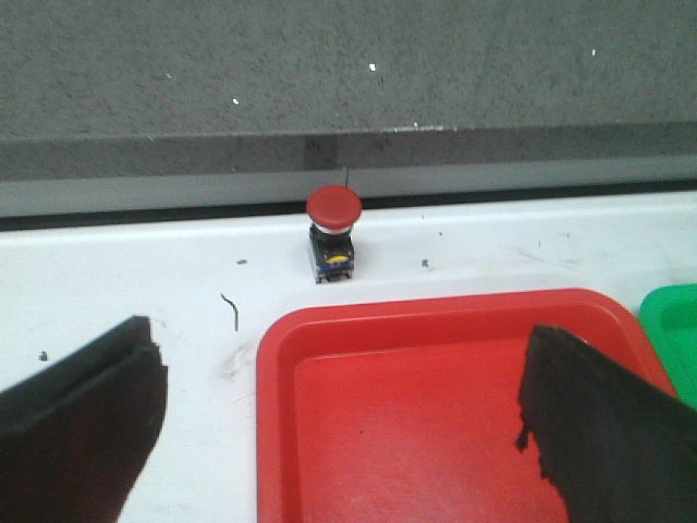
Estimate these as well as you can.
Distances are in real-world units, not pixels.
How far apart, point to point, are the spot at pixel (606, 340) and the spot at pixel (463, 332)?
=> About 0.10 meters apart.
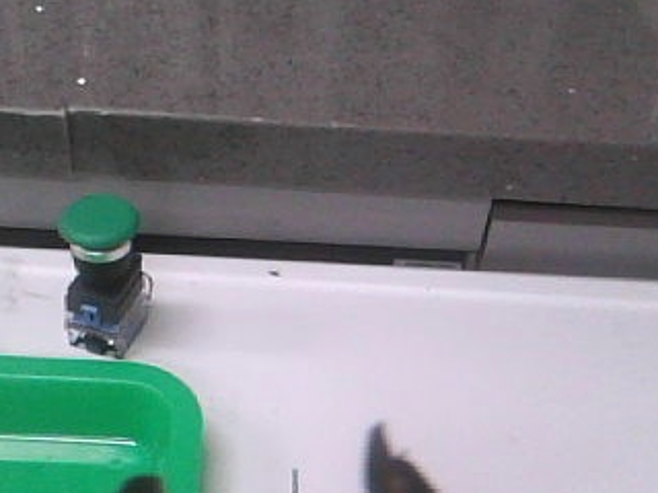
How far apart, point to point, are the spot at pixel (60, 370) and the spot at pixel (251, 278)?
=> About 0.14 meters apart.
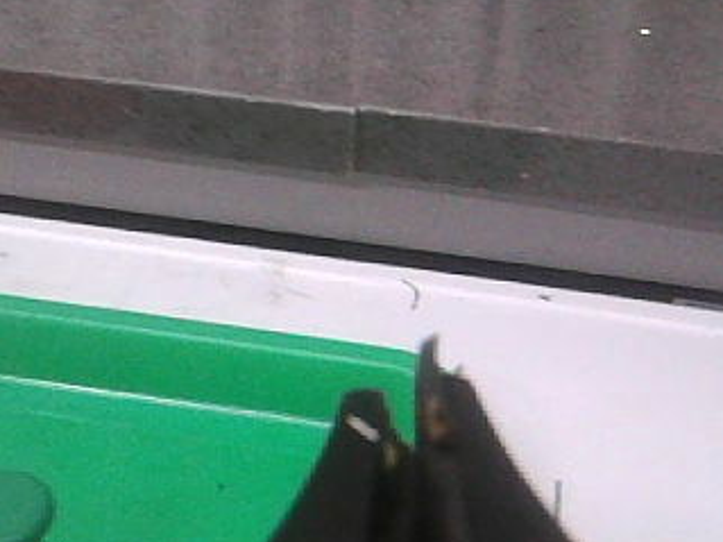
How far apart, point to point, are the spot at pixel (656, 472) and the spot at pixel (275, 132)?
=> About 0.25 meters apart.
